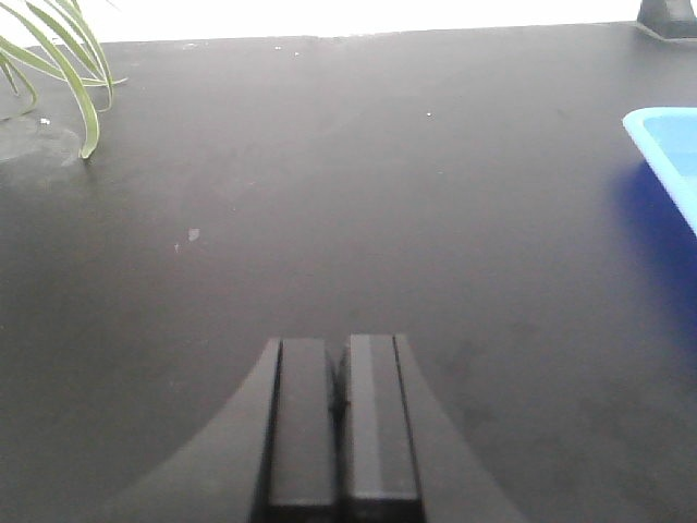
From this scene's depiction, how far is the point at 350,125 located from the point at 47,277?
0.980 feet

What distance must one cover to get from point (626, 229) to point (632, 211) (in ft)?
0.080

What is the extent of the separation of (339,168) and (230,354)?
214 mm

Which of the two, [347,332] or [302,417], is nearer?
[302,417]

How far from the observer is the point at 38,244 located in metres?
0.391

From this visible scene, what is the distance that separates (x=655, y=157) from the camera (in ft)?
1.262

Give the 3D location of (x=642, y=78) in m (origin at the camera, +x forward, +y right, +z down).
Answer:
(0.586, 0.330, -0.172)

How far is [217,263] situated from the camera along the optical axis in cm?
36.5

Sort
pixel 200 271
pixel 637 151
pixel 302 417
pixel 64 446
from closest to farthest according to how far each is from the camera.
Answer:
pixel 302 417, pixel 64 446, pixel 200 271, pixel 637 151

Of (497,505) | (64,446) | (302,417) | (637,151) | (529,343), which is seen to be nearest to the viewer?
(497,505)

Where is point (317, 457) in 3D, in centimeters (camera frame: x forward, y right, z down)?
(8.3, -0.3, 3.4)

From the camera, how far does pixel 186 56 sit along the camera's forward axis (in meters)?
0.718

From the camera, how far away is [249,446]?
0.259 feet

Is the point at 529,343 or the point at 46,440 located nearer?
the point at 46,440

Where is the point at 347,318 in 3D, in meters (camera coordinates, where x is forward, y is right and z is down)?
(0.317, 0.007, 0.048)

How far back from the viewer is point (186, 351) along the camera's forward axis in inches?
11.91

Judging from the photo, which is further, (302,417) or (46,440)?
(46,440)

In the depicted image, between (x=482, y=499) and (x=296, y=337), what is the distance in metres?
0.240

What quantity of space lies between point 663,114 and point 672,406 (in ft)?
0.905

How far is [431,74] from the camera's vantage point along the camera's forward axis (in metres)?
0.630

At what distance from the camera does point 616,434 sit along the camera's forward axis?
248 millimetres

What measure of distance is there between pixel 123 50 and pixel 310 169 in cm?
43.7

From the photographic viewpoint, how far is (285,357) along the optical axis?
10.5cm
